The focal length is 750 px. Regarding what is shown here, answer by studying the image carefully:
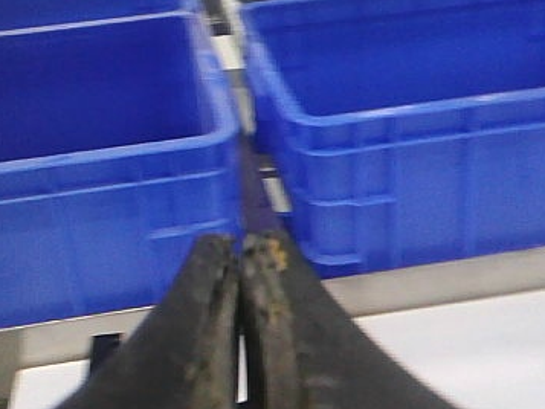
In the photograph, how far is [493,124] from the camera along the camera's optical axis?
605 mm

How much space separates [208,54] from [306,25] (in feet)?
0.621

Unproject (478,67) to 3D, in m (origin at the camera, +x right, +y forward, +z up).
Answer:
(0.251, 0.914, 0.167)

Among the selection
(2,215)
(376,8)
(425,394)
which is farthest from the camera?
(376,8)

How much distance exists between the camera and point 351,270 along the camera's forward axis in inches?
25.85

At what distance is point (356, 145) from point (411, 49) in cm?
34.4

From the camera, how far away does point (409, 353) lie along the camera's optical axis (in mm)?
610

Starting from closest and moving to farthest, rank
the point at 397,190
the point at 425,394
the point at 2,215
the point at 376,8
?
1. the point at 425,394
2. the point at 2,215
3. the point at 397,190
4. the point at 376,8

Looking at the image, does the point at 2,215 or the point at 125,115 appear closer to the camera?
the point at 2,215

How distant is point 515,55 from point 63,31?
0.540 meters

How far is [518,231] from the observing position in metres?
0.668

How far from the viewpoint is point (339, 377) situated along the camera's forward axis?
0.253 feet

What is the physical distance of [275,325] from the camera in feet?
0.299

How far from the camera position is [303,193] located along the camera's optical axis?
633 millimetres

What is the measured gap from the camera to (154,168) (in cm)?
56.9

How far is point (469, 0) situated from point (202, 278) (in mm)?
845

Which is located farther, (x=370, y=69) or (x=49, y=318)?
(x=370, y=69)

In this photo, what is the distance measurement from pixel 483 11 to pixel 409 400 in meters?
0.880

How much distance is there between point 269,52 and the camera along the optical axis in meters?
0.862

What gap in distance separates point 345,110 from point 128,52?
27.0 centimetres

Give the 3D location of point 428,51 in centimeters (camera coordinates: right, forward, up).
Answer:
(18.7, 89.4, 18.4)

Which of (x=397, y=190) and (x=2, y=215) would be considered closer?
(x=2, y=215)

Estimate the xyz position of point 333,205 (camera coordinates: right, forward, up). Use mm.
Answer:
(50, 619, 0)
